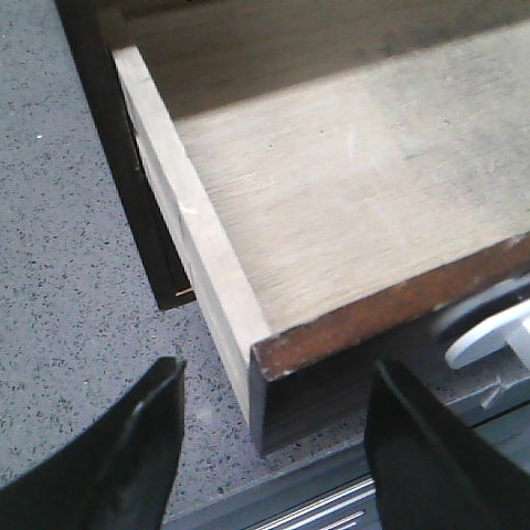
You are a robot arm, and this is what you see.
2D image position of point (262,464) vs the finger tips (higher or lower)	lower
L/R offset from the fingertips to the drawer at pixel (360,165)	4 cm right
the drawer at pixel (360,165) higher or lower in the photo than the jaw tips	higher
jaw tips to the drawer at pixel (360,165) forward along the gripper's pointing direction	14 cm
